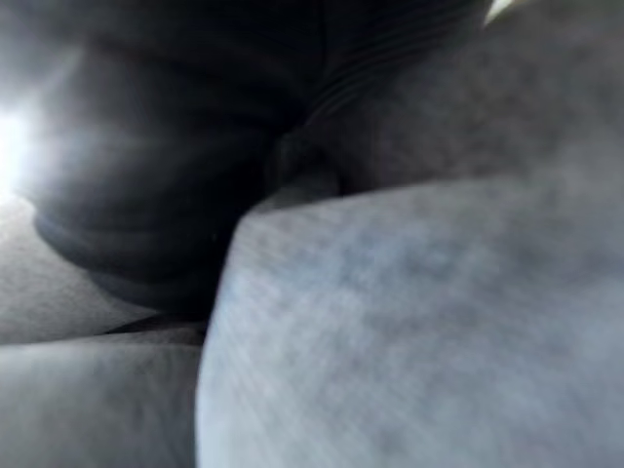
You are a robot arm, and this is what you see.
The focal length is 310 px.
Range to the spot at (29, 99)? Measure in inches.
3.2 inches
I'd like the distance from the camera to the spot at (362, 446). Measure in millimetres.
65 millimetres
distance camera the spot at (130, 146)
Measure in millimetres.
86 millimetres
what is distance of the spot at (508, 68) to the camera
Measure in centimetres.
6.3 centimetres
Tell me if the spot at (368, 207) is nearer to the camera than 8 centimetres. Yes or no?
yes
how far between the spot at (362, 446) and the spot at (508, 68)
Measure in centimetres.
8.4 centimetres
